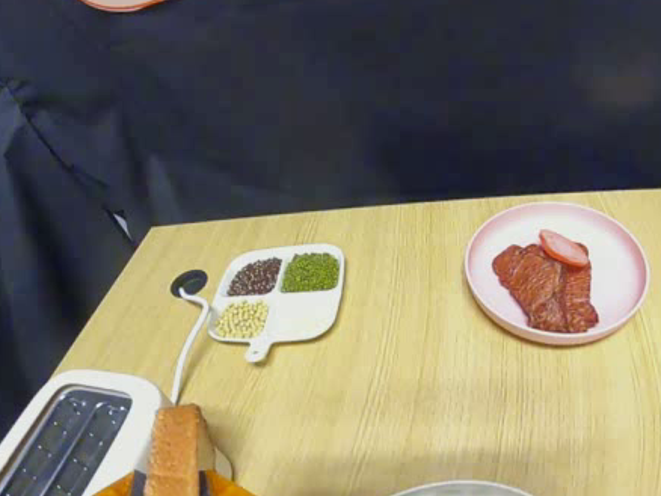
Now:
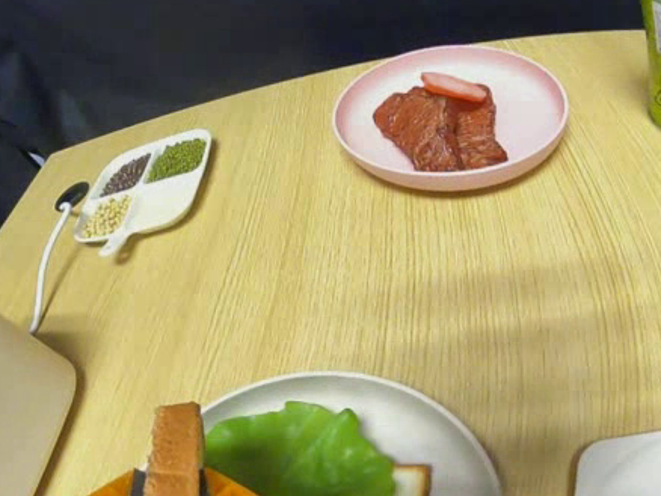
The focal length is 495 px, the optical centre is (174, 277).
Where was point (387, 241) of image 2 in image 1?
[502, 380]
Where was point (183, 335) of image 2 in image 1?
[332, 443]
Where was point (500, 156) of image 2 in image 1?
[594, 318]
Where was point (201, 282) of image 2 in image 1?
[345, 396]
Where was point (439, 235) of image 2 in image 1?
[541, 379]
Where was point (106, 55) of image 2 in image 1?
[221, 136]
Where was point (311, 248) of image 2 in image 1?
[442, 378]
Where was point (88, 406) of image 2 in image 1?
out of view
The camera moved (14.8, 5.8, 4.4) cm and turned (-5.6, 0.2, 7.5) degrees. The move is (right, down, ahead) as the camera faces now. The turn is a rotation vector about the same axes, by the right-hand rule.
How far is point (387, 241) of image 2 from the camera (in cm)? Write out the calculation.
Match in image 1: (502, 380)
Lens distortion: too large to triangulate
Estimated depth ≈ 32.3 cm
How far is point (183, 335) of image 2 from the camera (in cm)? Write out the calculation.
Match in image 1: (332, 443)
Lens distortion: too large to triangulate
Estimated depth ≈ 36.5 cm
